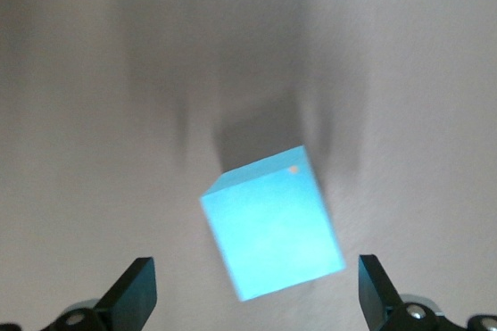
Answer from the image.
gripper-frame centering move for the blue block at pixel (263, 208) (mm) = 2 right, then 21 up
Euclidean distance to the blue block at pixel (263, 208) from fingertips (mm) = 25
